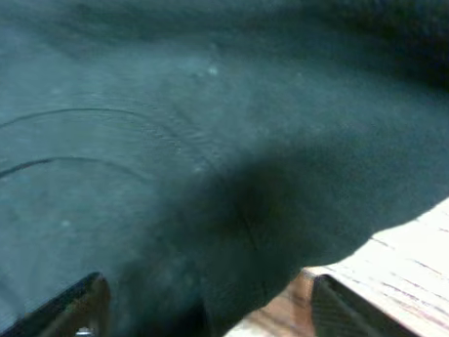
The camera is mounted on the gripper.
Tell me the end-effector-frame translation to the black cloth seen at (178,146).
A) 1.3 cm left, 2.8 cm up, 5.0 cm forward B) 1.3 cm left, 2.8 cm down, 5.0 cm forward
A
